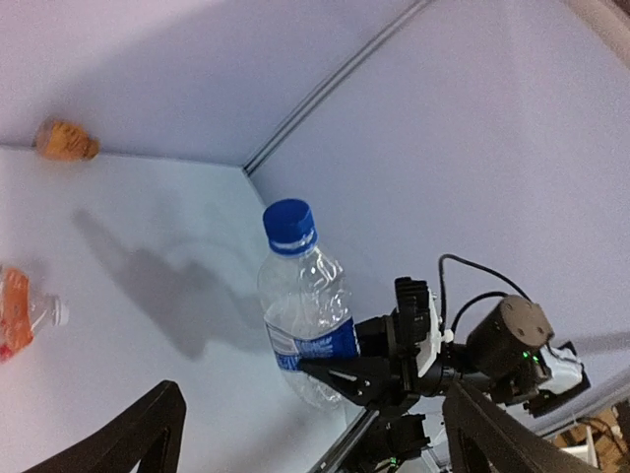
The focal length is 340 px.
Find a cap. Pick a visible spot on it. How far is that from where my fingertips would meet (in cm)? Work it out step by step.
Where the fingertips would meet: pixel (313, 404), depth ≈ 9.3 cm
Cap: pixel (289, 226), depth ≈ 19.4 cm
Forward = object depth - fingertip depth = 19.4 - 9.3 = 10.1 cm
Right of the fingertips ≈ -1.3 cm
Down from the fingertips ≈ -5.6 cm
Straight-line distance = √(forward² + right² + down²) = √(10.1² + (-1.3)² + (-5.6)²) = 11.6 cm
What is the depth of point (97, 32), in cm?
36.9
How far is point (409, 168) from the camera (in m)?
0.744
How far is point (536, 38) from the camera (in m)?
0.558
